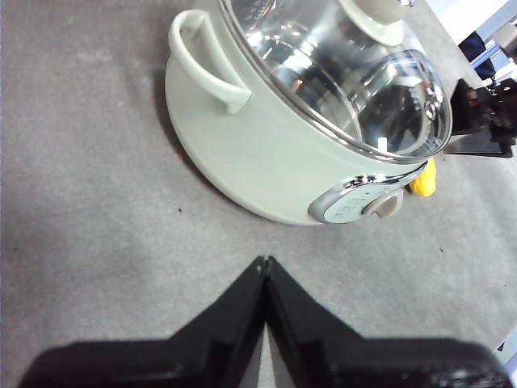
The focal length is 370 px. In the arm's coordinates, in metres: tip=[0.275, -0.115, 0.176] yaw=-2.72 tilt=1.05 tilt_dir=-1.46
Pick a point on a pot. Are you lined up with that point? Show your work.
Pot: pixel (258, 154)
Spot straight below the gripper: (151, 357)
Offset right in the picture ≈ 0.035 m
Offset up in the picture ≈ 0.126 m
Picture right, in the arm's axes = (cos(yaw), sin(yaw)) = (cos(-2.72), sin(-2.72)) = (-0.912, -0.409)
Picture up, in the arm's axes = (-sin(yaw), cos(yaw)) = (0.409, -0.912)
Move = offset right × picture right + offset up × picture up = 0.035 × (-0.912, -0.409) + 0.126 × (0.409, -0.912) = (0.020, -0.129) m
Target = tip + move = (0.275, -0.115) + (0.020, -0.129) = (0.295, -0.244) m
Length of the move = √(0.020² + (-0.129)²) = 0.131 m
Lined up (within 0.02 m)? 0.131 ≥ 0.02, so no
